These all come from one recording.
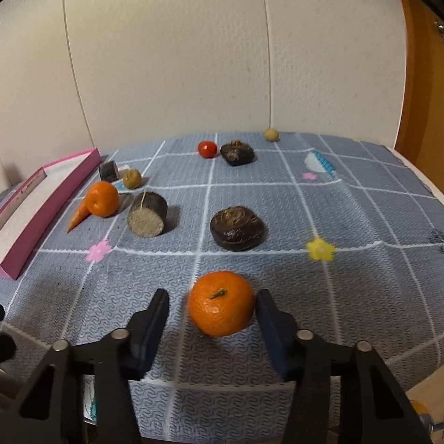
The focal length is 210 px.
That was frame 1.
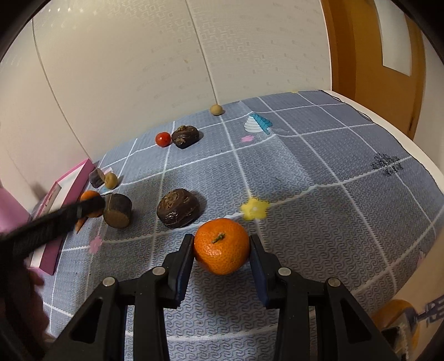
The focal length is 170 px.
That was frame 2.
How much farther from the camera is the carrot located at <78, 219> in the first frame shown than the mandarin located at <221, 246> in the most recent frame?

4.8 inches

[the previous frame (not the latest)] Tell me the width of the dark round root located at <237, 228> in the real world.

1.6 inches

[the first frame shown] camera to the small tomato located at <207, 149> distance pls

11.3 inches

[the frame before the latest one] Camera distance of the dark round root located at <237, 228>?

6.2 inches

